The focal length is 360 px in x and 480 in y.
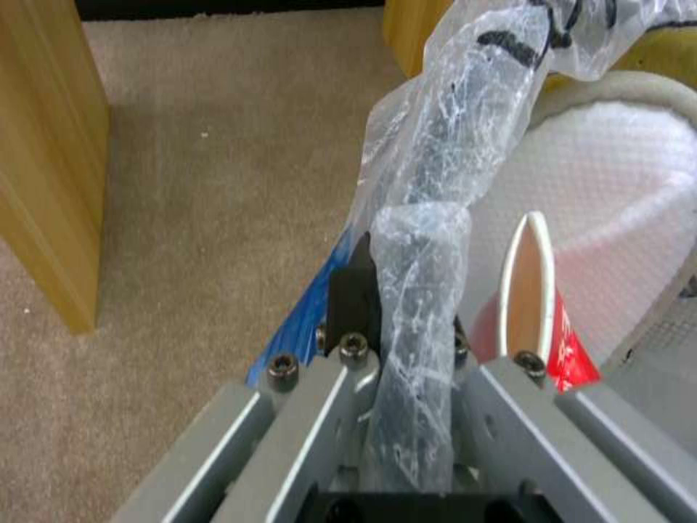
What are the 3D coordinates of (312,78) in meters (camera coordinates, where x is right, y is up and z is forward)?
(-0.077, 0.299, 0.785)

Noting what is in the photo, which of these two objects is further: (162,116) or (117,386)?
(162,116)

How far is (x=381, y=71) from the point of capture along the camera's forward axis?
83.5cm

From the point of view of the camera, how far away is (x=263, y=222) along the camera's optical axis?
56.0 centimetres

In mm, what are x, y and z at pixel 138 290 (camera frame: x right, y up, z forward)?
(-282, -32, 477)

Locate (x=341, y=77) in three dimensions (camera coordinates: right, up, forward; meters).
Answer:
(-0.014, 0.307, 0.803)

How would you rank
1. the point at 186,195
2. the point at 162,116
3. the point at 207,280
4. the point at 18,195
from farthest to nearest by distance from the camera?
the point at 162,116
the point at 186,195
the point at 207,280
the point at 18,195

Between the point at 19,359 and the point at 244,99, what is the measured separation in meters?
0.484

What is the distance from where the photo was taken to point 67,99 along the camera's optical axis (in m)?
0.477

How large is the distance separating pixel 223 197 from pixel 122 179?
165 millimetres

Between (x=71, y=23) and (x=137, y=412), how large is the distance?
46.6 centimetres

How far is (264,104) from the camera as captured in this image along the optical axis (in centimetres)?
71.8

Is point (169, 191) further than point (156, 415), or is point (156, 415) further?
point (169, 191)

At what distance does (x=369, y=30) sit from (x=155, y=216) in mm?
658

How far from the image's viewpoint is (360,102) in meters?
0.760

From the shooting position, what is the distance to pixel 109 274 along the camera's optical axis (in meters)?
0.484

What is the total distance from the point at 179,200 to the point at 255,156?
0.142 m

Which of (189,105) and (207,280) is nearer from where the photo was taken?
(207,280)

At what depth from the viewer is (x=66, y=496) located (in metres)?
0.353

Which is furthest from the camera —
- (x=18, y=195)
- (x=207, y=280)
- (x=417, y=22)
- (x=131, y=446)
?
(x=417, y=22)

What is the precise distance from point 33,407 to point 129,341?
103 millimetres

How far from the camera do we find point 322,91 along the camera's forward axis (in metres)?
0.766

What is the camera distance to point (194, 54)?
0.777 metres
